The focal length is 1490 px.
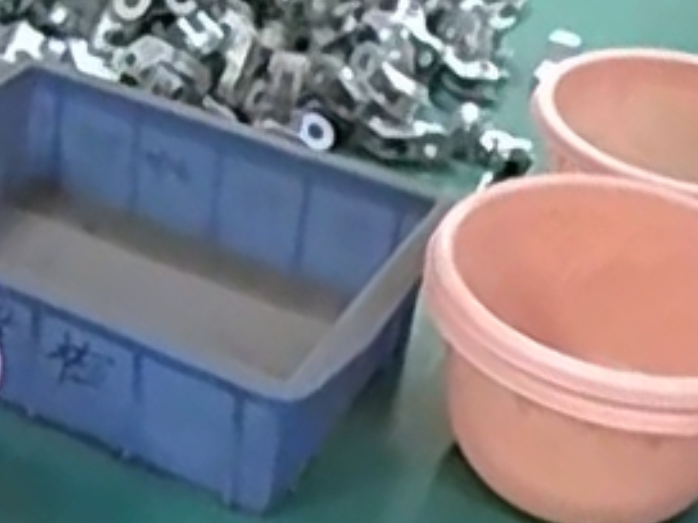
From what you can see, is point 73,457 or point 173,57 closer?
point 73,457

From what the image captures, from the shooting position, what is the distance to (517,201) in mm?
638

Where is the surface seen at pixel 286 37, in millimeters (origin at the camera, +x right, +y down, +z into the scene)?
(-36, -130, 860)

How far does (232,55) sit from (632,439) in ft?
1.167

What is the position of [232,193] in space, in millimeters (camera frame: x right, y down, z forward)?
(-57, -33, 725)

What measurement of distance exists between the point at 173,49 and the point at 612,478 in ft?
1.193

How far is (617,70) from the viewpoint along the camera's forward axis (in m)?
0.799

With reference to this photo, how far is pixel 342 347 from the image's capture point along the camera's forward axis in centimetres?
57.7

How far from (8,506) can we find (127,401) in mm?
62

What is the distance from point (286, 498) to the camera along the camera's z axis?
0.601 metres

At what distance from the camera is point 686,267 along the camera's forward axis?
24.48 inches

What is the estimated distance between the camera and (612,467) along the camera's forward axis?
568 millimetres

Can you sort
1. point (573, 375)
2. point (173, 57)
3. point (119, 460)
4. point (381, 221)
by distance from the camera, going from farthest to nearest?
point (173, 57), point (381, 221), point (119, 460), point (573, 375)

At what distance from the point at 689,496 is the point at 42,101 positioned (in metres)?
0.365

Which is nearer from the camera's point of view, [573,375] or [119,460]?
[573,375]

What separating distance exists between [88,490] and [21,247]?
16.1cm

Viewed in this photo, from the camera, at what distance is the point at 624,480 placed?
57.4 centimetres

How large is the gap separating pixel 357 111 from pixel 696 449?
33.5 cm

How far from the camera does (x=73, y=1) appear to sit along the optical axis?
0.842m

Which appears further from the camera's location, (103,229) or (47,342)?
(103,229)

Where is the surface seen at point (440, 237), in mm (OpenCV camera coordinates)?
(36, -10, 601)

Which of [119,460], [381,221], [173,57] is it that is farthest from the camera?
[173,57]

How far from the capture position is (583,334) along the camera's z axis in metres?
0.665
